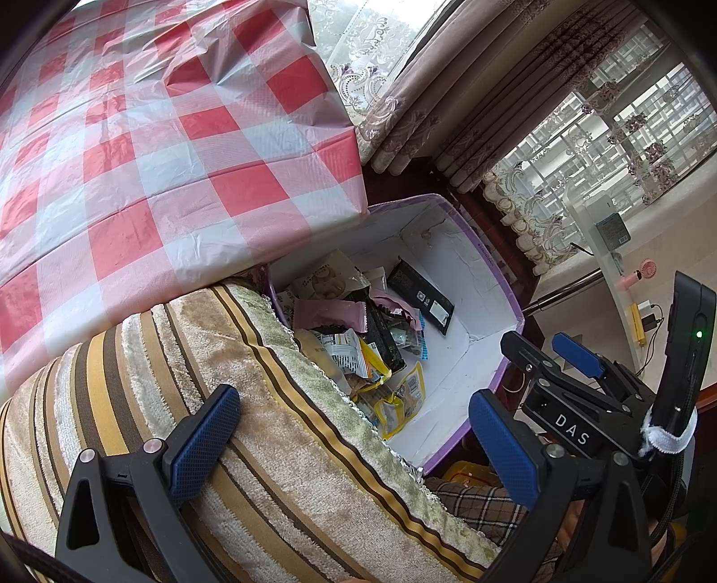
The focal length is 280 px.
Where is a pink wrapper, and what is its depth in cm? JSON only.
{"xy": [330, 314], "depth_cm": 30.8}
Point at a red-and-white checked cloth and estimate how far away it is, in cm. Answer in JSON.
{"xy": [157, 135], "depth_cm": 17.8}
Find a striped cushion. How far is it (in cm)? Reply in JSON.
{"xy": [269, 426], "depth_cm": 9.7}
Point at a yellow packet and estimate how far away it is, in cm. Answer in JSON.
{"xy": [403, 399], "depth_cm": 32.5}
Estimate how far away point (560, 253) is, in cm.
131.9
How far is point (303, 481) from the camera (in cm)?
8.6
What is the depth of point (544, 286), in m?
1.399
